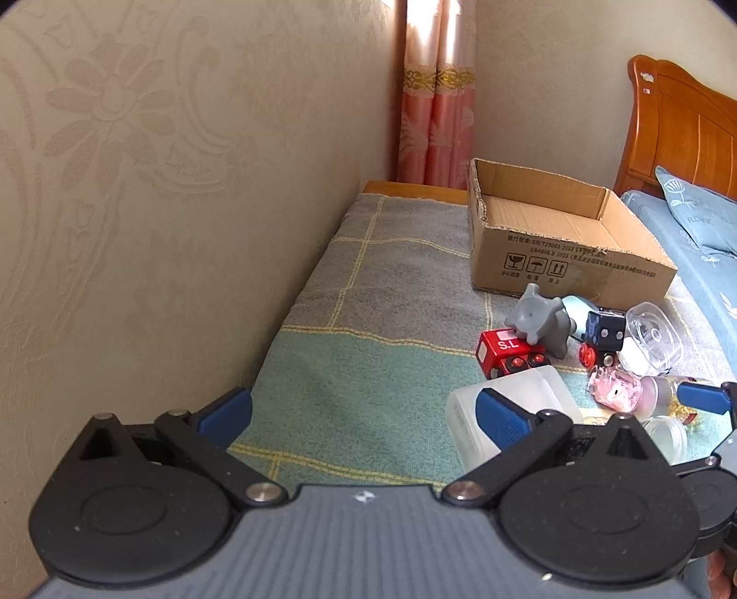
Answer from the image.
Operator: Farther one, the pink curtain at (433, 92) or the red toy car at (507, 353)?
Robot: The pink curtain
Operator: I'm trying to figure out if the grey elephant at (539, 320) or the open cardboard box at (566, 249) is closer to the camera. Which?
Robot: The grey elephant
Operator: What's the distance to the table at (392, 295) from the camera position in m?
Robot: 0.320 m
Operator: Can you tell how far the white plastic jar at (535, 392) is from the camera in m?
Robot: 0.199 m
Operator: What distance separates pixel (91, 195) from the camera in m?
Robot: 0.102 m
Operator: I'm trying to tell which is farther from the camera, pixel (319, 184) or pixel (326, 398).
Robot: Pixel (319, 184)
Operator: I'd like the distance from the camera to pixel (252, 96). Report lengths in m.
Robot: 0.195 m
